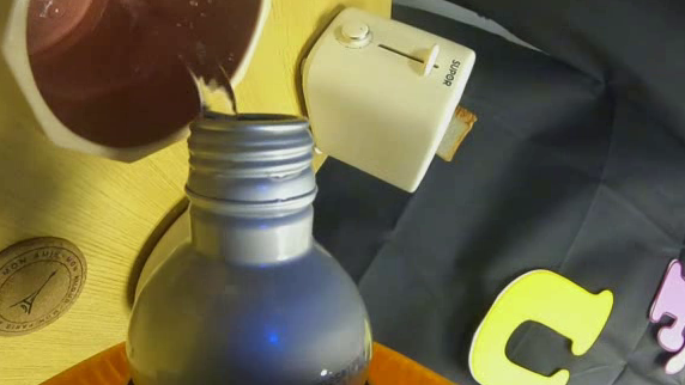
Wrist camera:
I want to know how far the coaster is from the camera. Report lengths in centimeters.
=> 19.9
